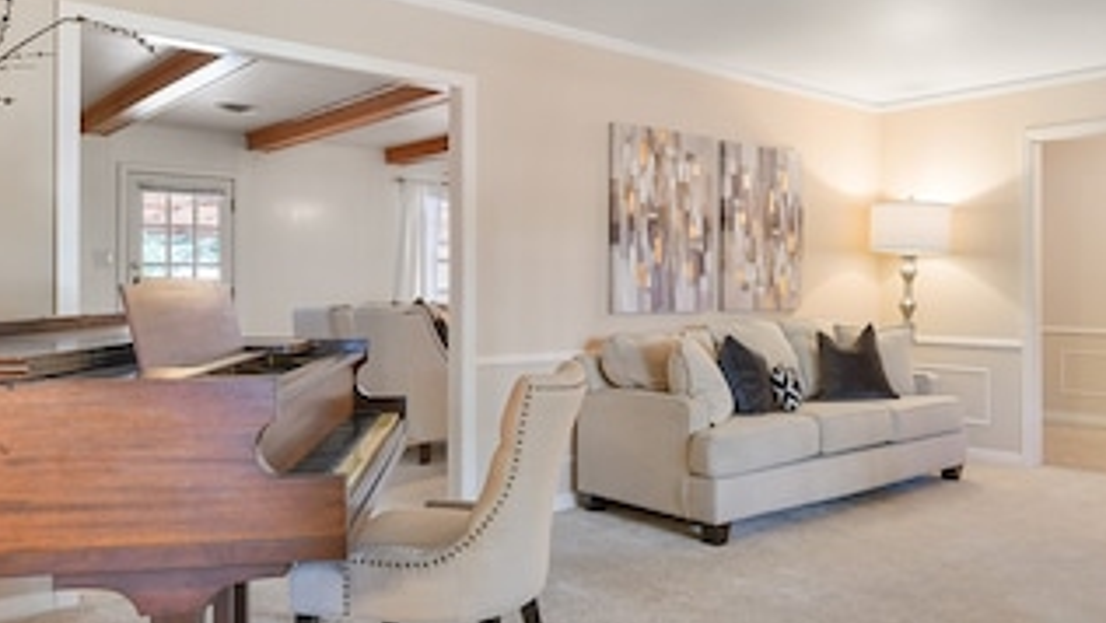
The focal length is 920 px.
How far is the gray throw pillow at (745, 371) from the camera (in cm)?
465.0
